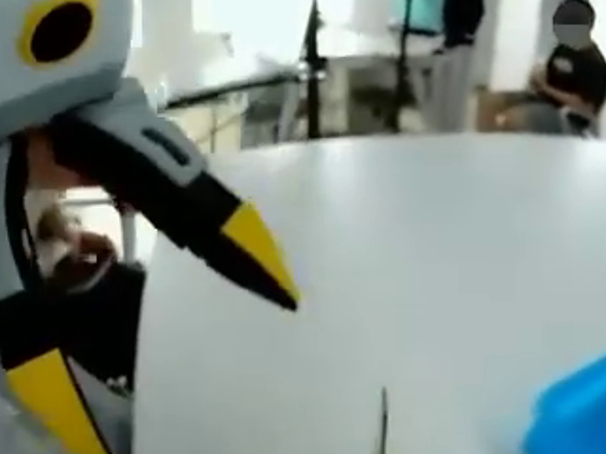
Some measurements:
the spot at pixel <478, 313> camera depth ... 0.33m
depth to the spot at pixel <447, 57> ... 2.09m
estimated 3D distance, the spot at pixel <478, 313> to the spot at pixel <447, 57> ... 2.17m
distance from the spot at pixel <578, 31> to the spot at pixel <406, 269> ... 1.92m
